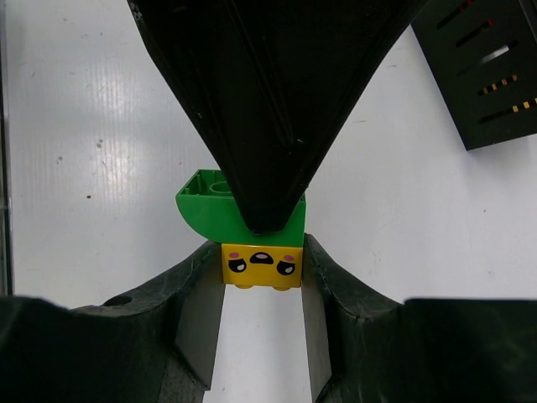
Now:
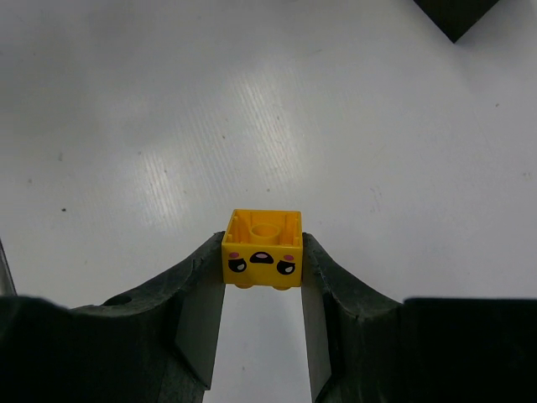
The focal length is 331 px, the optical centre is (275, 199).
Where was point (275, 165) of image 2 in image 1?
hidden
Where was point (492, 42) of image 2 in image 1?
[493, 159]
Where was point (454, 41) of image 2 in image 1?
[467, 149]
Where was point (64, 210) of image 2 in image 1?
[88, 197]
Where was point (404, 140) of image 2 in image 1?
[409, 219]
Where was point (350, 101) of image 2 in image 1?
[376, 173]
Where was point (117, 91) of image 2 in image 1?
[173, 98]
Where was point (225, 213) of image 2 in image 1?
hidden
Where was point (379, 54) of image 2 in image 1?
[409, 141]
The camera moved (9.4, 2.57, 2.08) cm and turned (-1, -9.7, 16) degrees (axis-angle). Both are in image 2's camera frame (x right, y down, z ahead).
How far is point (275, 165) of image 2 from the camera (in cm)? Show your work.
Same point in image 1: hidden, so can't triangulate
Estimated depth ≈ 35.1 cm
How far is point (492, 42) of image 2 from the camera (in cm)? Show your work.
Same point in image 1: (493, 159)
Lens distortion: small
Corrected for the turn = (493, 159) rotated by (1, 9.7, -16) degrees = (560, 72)
Shift in x = 560 - 492 = 68 px
Pixels from centre = 560 - 275 = 285 px
Depth = (focal length * move right - pixels from centre * move ahead) / shift = (331 * 9.4 - 285 * 2.08) / 68 = (3111.4 - 592.8) / 68 = 2518.6 / 68 = 37.0 cm
